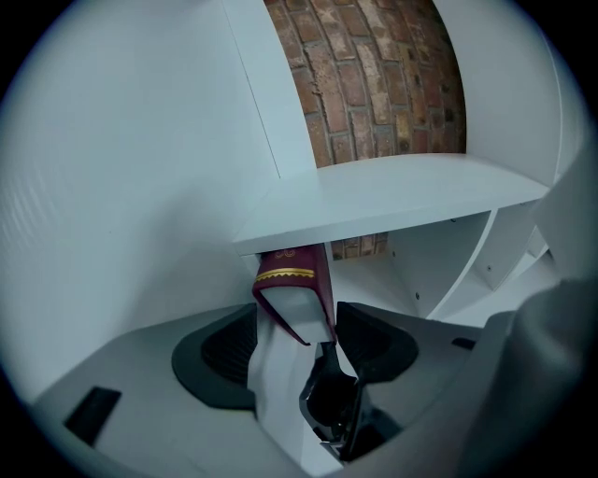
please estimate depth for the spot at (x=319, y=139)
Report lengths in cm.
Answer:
approx. 29.7 cm
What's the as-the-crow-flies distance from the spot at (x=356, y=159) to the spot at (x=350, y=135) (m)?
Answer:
approx. 0.059 m
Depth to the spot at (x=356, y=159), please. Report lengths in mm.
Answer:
approx. 315 mm
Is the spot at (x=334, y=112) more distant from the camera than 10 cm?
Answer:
yep
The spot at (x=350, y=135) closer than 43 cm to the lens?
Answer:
yep
